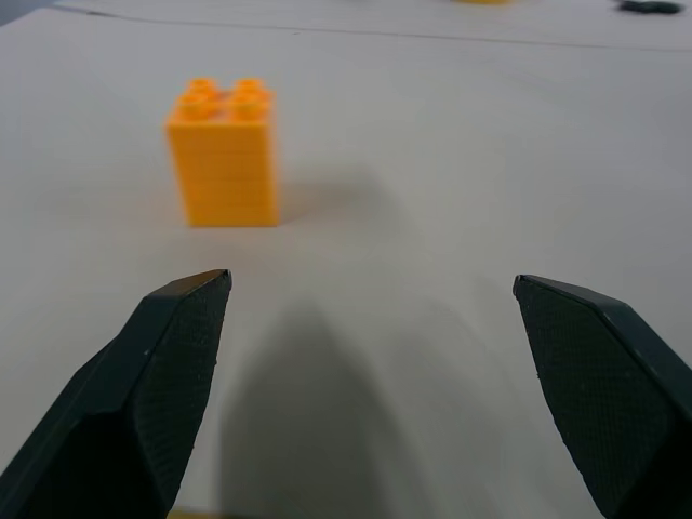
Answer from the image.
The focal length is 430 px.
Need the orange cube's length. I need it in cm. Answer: 4.8 centimetres.
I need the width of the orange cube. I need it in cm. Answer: 3.2 centimetres.
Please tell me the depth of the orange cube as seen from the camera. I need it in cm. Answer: 13.5 centimetres.
